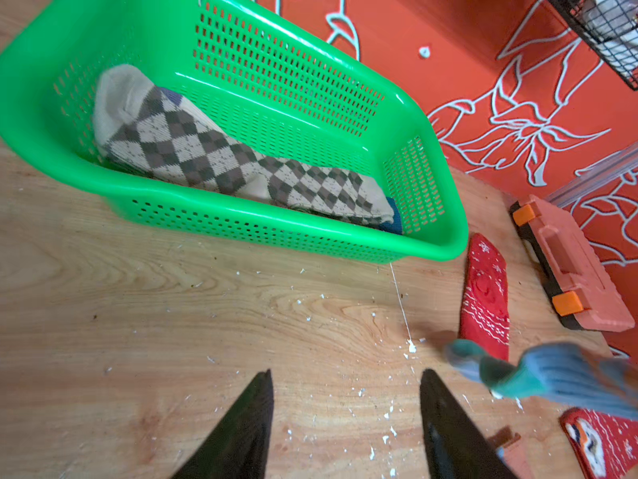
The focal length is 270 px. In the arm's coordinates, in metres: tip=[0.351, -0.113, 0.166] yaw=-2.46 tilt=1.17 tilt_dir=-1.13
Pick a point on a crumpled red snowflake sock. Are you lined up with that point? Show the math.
Crumpled red snowflake sock: pixel (485, 290)
Spot straight below the gripper: (245, 416)
Gap right in the picture ~ 0.320 m
Gap up in the picture ~ 0.159 m
Picture right, in the arm's axes = (cos(yaw), sin(yaw)) = (cos(-2.46), sin(-2.46)) = (-0.777, -0.630)
Picture up, in the arm's axes = (-sin(yaw), cos(yaw)) = (0.630, -0.777)
Move = gap right * picture right + gap up * picture up = 0.320 * (-0.777, -0.630) + 0.159 * (0.630, -0.777) = (-0.148, -0.325) m
Goal = tip + move = (0.351, -0.113) + (-0.148, -0.325) = (0.203, -0.438) m
Length of the move = sqrt((-0.148)**2 + (-0.325)**2) = 0.357 m
Lined up (within 0.02 m)? 0.357 >= 0.02, so no
